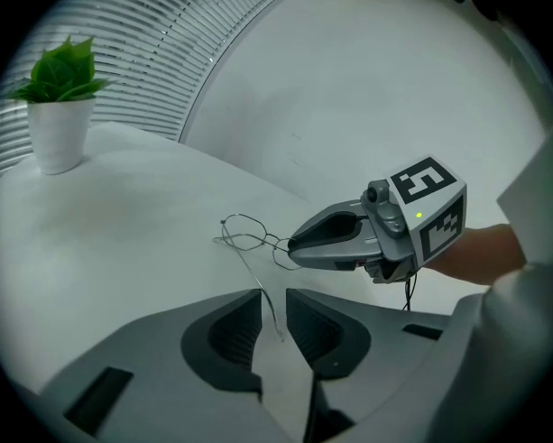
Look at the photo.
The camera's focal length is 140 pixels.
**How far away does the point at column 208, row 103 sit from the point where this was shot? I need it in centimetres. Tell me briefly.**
Depth: 43.0 cm.

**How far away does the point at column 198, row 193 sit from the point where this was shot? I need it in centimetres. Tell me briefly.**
Depth: 21.5 cm.

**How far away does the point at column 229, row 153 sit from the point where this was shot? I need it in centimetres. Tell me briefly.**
Depth: 73.6 cm.

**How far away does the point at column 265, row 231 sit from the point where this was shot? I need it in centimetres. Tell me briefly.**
Depth: 24.5 cm.

